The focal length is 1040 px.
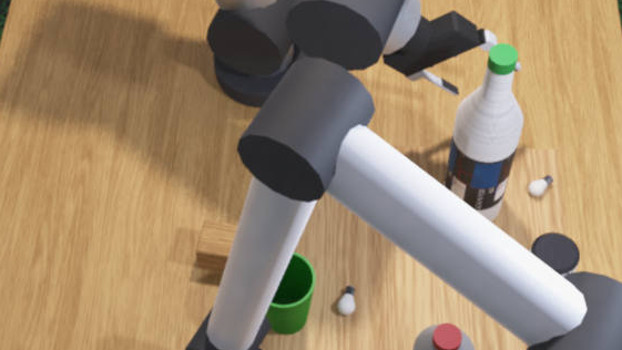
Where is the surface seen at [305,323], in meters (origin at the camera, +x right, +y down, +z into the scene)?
(-0.007, 0.182, 1.276)

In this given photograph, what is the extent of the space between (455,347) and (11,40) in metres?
0.824

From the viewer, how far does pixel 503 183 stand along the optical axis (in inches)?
50.47

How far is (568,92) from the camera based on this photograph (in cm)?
146.0

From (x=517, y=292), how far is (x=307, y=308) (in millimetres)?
558

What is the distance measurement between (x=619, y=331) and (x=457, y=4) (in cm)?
92.5

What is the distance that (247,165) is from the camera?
2.304 feet

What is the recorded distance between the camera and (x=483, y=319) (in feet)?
4.195

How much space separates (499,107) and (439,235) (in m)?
0.508

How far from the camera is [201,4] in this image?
1.559 metres

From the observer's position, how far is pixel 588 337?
689 mm

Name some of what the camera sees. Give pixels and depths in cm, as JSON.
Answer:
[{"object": "cup", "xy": [291, 292], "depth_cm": 128.2}, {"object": "block", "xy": [215, 245], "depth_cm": 128.5}, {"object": "bottle", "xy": [486, 137], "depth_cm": 118.7}, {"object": "bulb", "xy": [540, 185], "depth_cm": 135.7}]

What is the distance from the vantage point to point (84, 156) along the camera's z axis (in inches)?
55.69

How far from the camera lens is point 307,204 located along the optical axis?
0.758 metres

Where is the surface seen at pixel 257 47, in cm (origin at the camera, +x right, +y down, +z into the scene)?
(-6.9, -16.7, 135.1)
